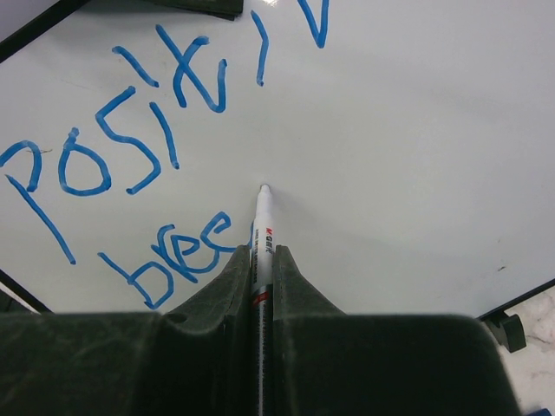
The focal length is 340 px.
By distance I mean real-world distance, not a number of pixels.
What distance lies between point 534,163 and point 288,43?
0.169 m

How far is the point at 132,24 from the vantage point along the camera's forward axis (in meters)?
0.153

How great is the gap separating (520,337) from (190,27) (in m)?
0.289

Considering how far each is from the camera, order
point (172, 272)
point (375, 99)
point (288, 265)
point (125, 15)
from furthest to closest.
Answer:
point (172, 272) > point (375, 99) > point (125, 15) > point (288, 265)

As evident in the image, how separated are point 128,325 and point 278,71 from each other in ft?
0.513

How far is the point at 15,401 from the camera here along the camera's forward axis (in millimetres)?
30

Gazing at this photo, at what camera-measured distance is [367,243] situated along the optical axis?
8.52 inches

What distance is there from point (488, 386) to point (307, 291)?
6.7 cm

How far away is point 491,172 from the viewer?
0.208 m

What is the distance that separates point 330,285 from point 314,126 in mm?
106

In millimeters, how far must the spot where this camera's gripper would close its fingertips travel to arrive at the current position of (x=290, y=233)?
60

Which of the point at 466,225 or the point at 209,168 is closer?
the point at 209,168

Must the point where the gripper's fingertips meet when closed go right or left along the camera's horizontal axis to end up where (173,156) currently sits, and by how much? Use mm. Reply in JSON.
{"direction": "left", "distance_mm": 50}

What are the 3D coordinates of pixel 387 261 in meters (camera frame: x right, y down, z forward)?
(0.071, 0.034, 0.224)

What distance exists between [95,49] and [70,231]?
0.099 m

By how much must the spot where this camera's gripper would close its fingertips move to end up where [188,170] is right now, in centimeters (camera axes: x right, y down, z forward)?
(-4.3, -4.1, 3.5)

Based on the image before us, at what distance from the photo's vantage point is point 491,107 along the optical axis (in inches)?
7.47

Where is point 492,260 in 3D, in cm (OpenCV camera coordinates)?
(14.9, 3.6, 23.6)

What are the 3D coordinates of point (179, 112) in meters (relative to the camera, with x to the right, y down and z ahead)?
(-0.051, -0.049, 0.171)

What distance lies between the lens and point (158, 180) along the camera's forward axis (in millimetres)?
185

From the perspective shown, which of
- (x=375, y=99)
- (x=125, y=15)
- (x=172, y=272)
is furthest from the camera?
(x=172, y=272)

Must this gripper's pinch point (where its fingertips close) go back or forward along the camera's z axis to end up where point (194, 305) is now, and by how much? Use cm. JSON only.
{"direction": "back", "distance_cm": 6.7}

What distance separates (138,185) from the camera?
0.185 meters

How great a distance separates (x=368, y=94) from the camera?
7.01 inches

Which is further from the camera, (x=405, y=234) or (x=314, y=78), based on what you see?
(x=405, y=234)

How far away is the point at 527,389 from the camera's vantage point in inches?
9.96
